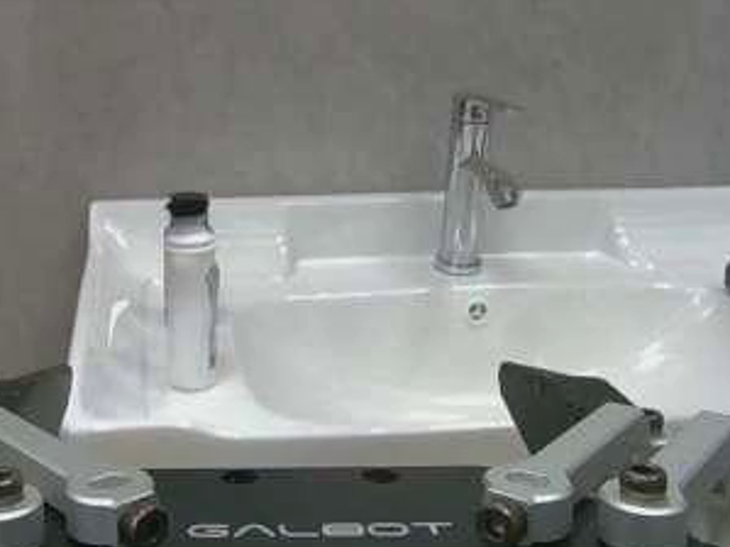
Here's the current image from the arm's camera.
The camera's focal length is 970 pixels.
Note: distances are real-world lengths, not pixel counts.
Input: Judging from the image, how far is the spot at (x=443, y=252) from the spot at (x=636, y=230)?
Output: 9.3 in
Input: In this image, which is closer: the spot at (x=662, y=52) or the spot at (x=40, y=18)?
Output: the spot at (x=40, y=18)
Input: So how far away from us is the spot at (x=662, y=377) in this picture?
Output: 40.6 in
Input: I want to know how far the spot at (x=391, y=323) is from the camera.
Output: 39.9 in
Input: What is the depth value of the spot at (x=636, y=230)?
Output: 45.0 in
